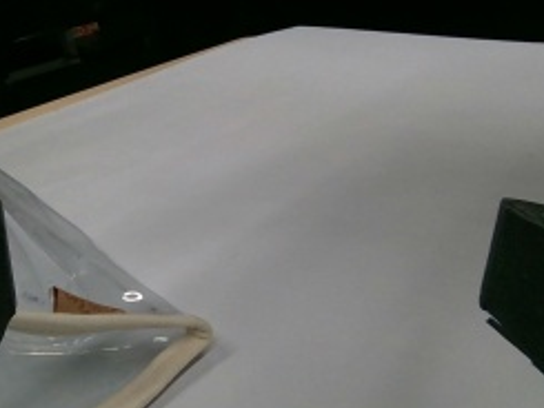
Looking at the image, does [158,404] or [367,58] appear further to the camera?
[367,58]

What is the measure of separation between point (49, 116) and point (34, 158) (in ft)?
0.323

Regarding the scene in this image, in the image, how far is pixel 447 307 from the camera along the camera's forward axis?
21.2 cm

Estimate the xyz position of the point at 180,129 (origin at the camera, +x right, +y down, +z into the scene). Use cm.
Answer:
(-7.6, -6.1, 39.3)

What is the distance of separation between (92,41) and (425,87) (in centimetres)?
110.9

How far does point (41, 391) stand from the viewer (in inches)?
6.72

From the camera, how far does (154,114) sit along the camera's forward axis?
1.415 ft

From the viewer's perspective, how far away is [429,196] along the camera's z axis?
0.293m

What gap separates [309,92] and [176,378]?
346mm

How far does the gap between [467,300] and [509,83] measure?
0.328m

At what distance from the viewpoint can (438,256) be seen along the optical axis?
0.242m

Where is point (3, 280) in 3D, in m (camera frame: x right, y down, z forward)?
(-0.048, 0.014, 0.081)

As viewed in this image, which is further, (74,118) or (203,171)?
(74,118)

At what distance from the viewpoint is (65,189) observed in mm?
309

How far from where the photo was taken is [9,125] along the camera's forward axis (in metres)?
0.419

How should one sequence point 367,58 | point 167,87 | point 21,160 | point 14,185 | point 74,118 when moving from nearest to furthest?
point 14,185, point 21,160, point 74,118, point 167,87, point 367,58

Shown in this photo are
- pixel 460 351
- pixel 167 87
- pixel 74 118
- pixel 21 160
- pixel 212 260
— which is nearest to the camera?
pixel 460 351

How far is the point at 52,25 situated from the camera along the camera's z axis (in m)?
1.244

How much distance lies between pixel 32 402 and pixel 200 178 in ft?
0.593

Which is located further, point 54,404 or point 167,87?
point 167,87

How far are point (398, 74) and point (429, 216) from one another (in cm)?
27.8

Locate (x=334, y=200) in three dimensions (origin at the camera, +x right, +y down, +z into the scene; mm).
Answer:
(35, -2, 290)

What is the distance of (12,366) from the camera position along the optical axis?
0.588ft
